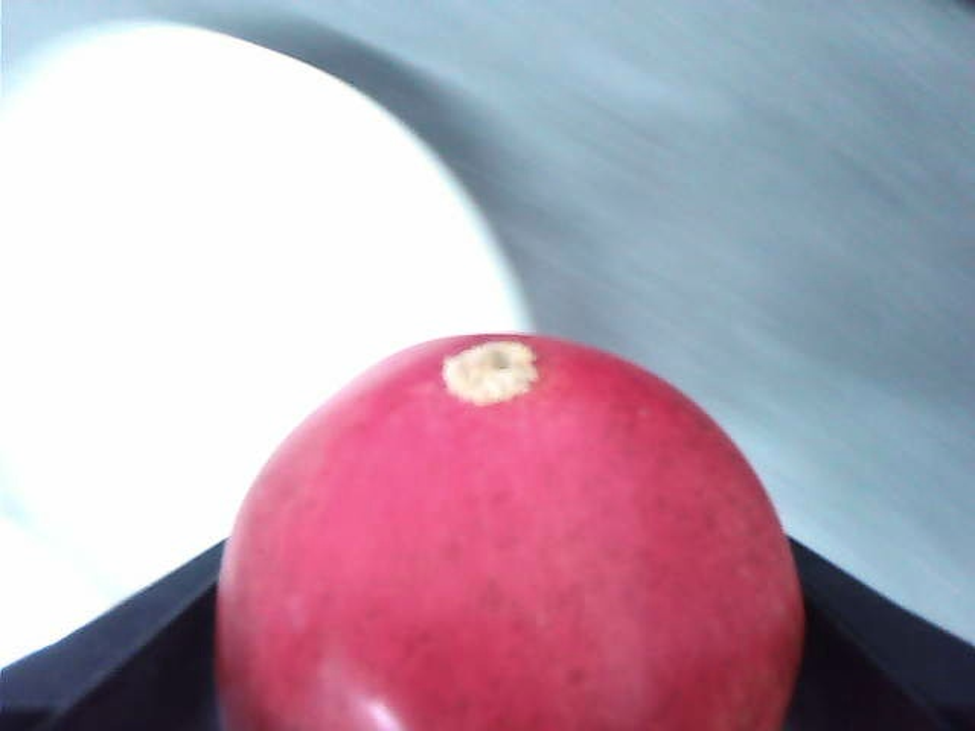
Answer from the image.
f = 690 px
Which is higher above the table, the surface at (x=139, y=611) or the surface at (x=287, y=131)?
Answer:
The surface at (x=139, y=611).
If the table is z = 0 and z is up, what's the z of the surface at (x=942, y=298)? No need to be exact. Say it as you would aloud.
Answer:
Zero centimetres.
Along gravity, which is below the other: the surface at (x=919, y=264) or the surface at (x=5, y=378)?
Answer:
The surface at (x=919, y=264).
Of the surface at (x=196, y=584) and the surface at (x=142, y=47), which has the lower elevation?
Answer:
The surface at (x=142, y=47).
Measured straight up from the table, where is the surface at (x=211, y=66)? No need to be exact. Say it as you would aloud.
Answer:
Three centimetres.
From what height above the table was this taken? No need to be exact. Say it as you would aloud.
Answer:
Twenty centimetres.
